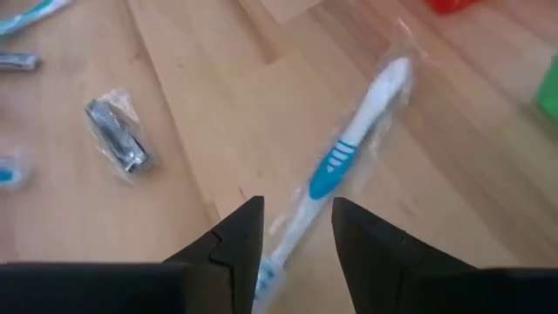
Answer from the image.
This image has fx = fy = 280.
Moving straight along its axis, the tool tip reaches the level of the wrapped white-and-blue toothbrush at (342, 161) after 3.1 cm.
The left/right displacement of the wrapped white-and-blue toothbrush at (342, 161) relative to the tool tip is 2.1 cm to the right.
